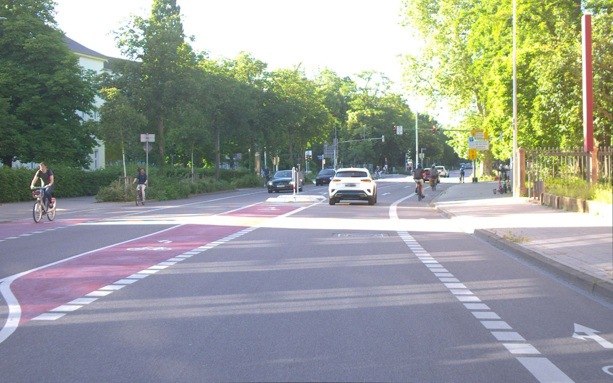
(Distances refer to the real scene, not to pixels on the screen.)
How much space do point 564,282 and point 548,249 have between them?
4010 mm

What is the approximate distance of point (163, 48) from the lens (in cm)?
6191

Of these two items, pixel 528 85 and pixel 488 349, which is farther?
pixel 528 85

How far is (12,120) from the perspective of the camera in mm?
59343

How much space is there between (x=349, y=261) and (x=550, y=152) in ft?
104

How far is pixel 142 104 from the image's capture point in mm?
61553

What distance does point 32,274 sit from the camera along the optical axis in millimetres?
15573

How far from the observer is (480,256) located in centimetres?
1910

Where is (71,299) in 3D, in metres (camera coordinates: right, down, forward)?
(-2.67, 1.28, 12.56)

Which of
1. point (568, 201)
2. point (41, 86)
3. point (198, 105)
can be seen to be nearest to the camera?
point (568, 201)

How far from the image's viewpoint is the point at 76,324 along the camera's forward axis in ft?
35.2

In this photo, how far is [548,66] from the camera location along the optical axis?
4449cm

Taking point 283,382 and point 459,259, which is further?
point 459,259

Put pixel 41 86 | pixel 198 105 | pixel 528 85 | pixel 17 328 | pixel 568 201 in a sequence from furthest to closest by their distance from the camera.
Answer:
pixel 41 86 → pixel 198 105 → pixel 528 85 → pixel 568 201 → pixel 17 328

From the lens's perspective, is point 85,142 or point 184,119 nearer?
point 184,119

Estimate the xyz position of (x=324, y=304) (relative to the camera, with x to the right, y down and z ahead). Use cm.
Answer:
(22, 132, 1234)

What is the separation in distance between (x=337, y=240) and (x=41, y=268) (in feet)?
26.3

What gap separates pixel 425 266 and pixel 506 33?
38.8m

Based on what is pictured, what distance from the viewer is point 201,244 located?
70.1ft

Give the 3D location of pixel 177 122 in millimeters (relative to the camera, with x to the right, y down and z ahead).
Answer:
(-7577, -3872, 65497)

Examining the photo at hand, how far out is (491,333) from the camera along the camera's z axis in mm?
10387

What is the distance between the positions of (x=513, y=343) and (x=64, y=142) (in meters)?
57.4

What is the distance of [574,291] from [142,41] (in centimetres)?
5004
